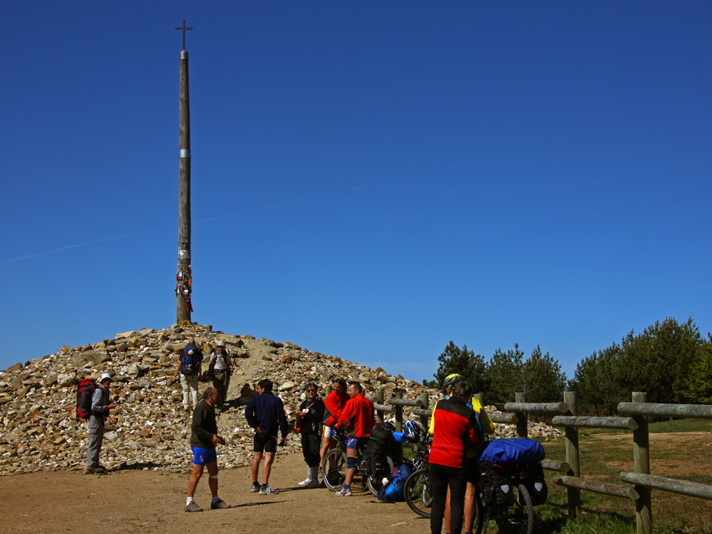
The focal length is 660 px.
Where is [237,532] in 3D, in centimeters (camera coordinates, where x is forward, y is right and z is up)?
(889, -158, -356)

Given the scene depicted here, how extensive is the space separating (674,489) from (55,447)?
16.4 metres

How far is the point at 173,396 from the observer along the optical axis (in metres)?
22.2

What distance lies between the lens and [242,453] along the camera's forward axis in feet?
58.3

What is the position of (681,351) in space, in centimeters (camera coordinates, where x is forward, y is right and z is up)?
(6096, 3014, -782)

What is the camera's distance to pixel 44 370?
2564cm

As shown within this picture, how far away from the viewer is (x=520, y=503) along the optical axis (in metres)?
7.61

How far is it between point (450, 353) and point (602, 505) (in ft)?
147

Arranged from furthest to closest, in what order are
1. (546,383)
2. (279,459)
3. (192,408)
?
(546,383), (192,408), (279,459)

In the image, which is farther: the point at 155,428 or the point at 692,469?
the point at 155,428

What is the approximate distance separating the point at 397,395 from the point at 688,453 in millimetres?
8708

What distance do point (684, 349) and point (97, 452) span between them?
58409 mm

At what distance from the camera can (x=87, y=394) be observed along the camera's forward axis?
1519 cm

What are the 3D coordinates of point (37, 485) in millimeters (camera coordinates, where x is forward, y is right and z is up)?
(14059, -6733, -4619)

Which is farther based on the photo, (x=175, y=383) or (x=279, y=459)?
(x=175, y=383)

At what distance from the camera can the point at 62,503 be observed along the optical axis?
11.7 metres

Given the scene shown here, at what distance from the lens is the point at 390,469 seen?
1085 cm

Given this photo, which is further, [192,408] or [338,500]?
[192,408]

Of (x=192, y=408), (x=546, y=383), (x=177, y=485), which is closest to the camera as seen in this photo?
(x=177, y=485)

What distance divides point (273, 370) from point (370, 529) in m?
16.7

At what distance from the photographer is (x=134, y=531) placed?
9.26 metres

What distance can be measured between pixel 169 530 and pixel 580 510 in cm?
556

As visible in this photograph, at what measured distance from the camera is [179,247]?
31049 millimetres
